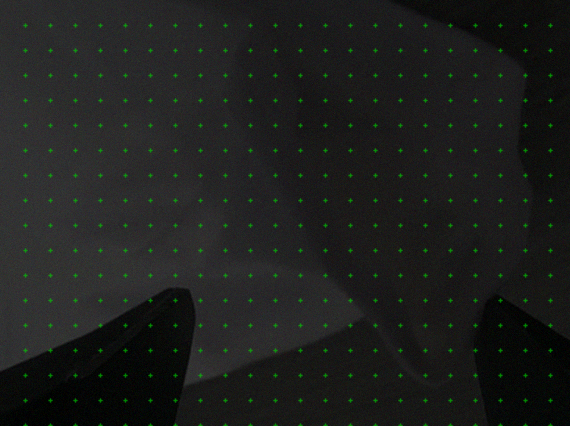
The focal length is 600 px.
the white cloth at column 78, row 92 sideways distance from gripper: Left 7 centimetres.
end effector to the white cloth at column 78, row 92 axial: 6 centimetres.
